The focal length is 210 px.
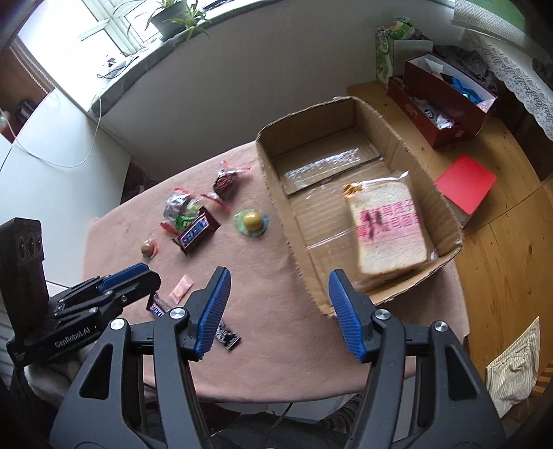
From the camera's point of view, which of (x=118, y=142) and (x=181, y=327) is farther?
(x=118, y=142)

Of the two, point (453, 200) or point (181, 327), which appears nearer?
point (181, 327)

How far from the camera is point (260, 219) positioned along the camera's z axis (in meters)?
0.296

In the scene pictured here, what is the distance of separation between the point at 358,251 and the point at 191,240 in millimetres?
239

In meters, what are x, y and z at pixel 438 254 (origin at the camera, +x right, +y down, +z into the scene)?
(0.199, 0.045, 0.206)

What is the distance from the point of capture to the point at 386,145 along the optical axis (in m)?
0.257

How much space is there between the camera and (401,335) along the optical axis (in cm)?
6.1

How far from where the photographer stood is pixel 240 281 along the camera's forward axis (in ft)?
0.930

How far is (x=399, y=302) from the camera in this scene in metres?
0.211

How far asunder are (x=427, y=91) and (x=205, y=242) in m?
0.758

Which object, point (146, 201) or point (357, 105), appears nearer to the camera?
point (357, 105)

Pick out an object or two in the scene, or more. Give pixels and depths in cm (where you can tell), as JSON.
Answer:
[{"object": "green carton", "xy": [389, 52], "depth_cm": 49.5}, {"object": "yellow jelly cup", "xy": [251, 221], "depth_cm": 29.5}, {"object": "dark red box", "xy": [446, 100]}, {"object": "open cardboard box", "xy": [277, 204], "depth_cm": 24.2}, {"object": "red book", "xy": [467, 183]}]

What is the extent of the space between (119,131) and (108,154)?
0.107m

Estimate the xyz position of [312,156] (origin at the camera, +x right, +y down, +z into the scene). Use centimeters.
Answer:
(5.5, -9.6, 31.7)

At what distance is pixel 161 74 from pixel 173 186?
1.534 feet

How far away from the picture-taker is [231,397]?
0.215 meters

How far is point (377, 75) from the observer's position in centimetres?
66.4

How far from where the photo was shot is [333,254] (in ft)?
0.826
